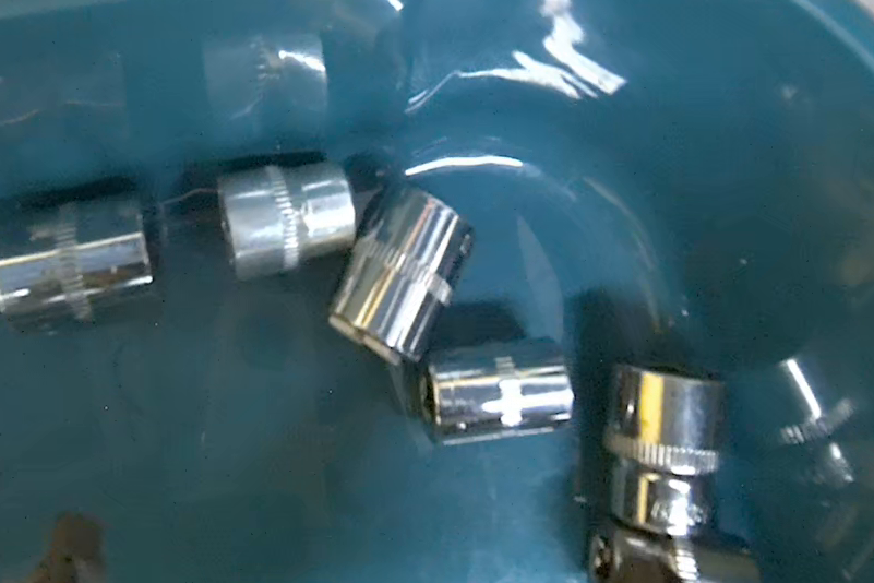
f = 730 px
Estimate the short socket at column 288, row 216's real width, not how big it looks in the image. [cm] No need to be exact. The short socket at column 288, row 216: about 2cm.
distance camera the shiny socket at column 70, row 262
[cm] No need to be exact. 12cm from the camera.
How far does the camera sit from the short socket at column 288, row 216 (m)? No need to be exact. 0.13m, roughly.
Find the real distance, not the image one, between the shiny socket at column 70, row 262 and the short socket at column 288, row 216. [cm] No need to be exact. About 4cm apart.
